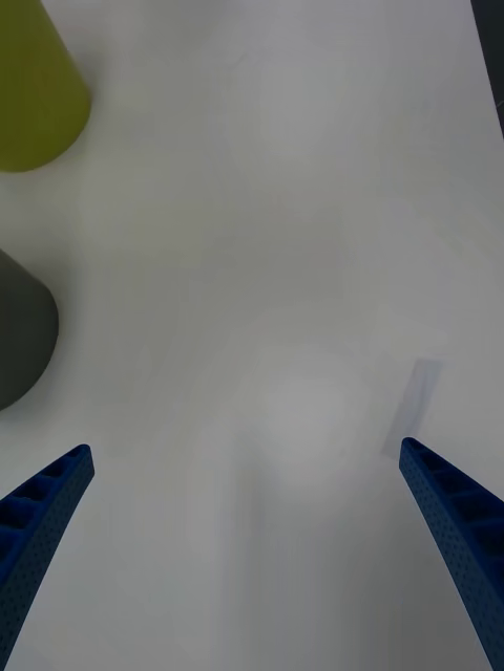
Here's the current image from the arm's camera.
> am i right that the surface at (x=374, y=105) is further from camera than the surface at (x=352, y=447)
Yes.
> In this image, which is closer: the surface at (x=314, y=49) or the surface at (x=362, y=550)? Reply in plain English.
Going with the surface at (x=362, y=550).
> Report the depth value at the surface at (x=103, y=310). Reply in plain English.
About 412 mm from the camera.
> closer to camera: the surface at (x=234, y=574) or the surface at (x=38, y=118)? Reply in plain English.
The surface at (x=234, y=574), it seems.
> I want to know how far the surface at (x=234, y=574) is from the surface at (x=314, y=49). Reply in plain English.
Roughly 531 mm.
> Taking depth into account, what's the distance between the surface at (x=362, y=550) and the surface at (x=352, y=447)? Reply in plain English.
About 74 mm.
